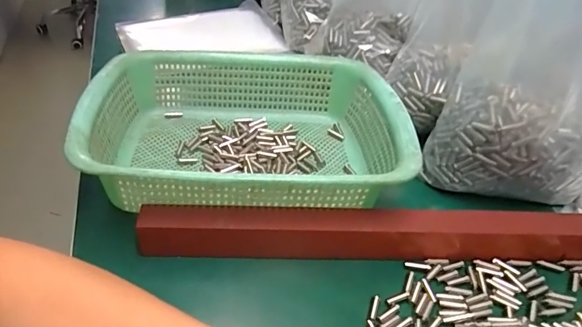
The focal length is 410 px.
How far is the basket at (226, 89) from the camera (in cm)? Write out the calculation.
Edges: (67, 134), (414, 127)
Actual span ≈ 35.2 cm
Span in pixels = √((414 - 67)² + (134 - 127)²) = 347 px
Distance = focal length · actual span / span in pixels = 410 · 35.2 / 347 = 41.6 cm
